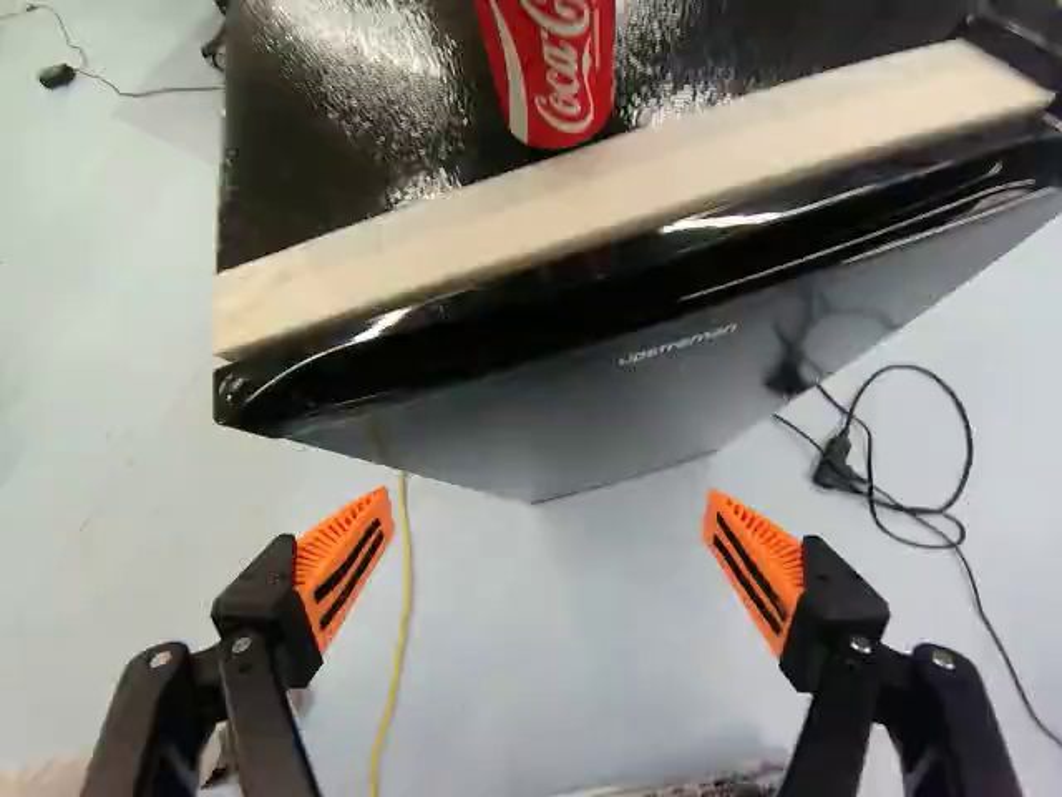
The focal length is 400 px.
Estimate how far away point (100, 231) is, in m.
1.41
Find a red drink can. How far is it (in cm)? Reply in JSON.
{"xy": [560, 63], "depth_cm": 16.3}
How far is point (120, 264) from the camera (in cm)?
134.0
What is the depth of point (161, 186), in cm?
141.8
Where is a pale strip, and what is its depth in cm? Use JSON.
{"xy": [633, 191], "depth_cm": 18.7}
